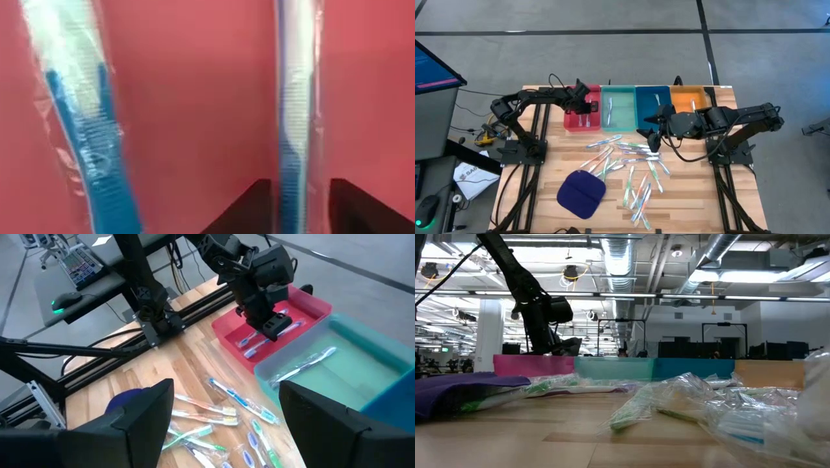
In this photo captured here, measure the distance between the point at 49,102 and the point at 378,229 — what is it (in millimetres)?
78

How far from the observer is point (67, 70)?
0.304ft

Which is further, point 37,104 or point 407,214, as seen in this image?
point 407,214

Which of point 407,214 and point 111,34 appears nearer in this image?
point 111,34

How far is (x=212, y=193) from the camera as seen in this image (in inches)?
4.17

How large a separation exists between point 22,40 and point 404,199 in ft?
0.390

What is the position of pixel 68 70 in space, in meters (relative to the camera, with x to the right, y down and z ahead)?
(-0.031, -0.011, 0.093)

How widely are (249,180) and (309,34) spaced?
4.5 centimetres

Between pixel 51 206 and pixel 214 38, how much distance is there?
0.059 m

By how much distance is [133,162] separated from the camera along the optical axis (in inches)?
3.99

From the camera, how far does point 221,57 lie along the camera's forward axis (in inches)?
4.05

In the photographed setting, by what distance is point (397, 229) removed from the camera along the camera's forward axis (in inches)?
2.64

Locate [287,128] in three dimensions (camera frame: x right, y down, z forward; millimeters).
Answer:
(22, 3, 103)

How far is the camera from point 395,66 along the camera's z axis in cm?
11.2

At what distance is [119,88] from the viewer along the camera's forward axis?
0.098 m

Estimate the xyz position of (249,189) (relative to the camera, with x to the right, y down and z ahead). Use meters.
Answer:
(0.011, 0.018, 0.094)

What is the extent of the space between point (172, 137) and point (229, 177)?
0.065 ft

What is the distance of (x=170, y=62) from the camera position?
101 mm

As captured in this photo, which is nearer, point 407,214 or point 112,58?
point 112,58

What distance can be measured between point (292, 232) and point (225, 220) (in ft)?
0.113

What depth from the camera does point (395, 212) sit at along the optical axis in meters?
0.075
